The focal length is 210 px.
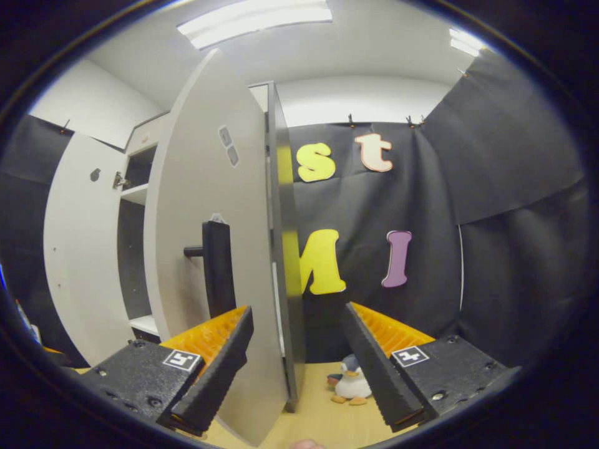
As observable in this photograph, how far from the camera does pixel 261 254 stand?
1.010ft

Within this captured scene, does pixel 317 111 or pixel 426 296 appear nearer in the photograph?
pixel 426 296

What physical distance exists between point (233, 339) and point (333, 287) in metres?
0.80

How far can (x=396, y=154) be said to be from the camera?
0.94 m

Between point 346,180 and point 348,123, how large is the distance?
19.06 inches

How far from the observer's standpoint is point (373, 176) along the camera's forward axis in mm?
915

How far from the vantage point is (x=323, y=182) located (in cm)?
94.5

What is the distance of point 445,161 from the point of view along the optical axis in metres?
0.82

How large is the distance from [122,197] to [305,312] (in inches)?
35.03

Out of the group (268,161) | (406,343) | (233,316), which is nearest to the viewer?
(406,343)

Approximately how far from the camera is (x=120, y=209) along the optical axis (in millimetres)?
429

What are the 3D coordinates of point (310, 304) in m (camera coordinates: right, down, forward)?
(0.052, 0.406, 0.829)

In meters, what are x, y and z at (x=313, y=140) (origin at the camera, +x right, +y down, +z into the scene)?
(0.083, -0.532, 1.028)

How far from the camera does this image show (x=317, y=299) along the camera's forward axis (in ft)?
2.73

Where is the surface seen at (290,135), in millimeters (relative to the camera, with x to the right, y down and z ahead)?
(-46, -582, 1040)

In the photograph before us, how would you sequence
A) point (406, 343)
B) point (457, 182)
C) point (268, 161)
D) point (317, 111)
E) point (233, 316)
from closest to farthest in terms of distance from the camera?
point (406, 343)
point (233, 316)
point (268, 161)
point (457, 182)
point (317, 111)

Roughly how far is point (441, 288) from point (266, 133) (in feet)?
3.50

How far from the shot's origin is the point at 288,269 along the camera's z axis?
380 millimetres

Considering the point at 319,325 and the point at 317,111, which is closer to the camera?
the point at 319,325

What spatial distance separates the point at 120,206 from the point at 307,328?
94.1 cm

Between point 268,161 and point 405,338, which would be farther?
point 268,161

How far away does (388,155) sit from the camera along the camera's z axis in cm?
94.9

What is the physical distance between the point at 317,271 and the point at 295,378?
559 mm
